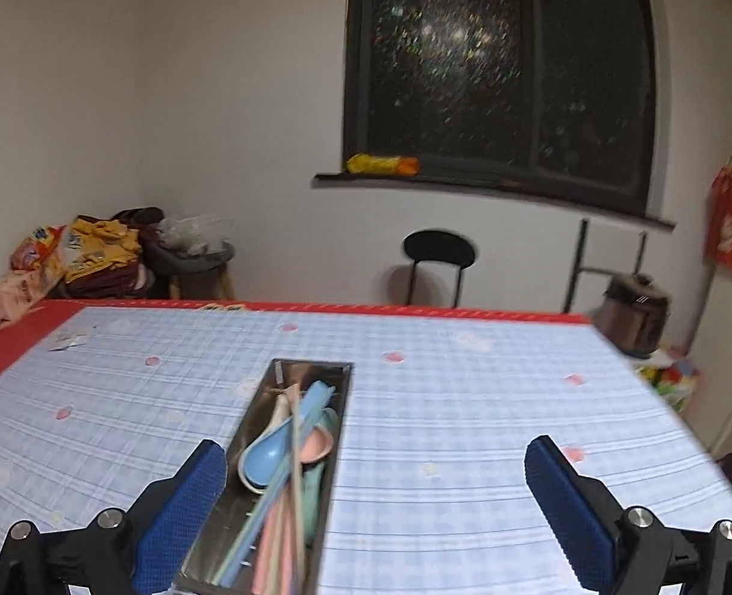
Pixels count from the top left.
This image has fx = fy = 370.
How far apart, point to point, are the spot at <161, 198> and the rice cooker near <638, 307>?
1820 mm

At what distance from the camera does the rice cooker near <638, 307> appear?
1021 mm

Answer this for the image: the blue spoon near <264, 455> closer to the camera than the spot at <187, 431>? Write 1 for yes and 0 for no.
1

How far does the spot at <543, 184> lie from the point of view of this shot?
1363 mm

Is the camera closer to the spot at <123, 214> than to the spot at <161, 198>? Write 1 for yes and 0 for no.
1

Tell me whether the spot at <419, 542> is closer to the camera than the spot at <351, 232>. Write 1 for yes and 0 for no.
1

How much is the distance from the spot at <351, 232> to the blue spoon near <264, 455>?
1125 mm

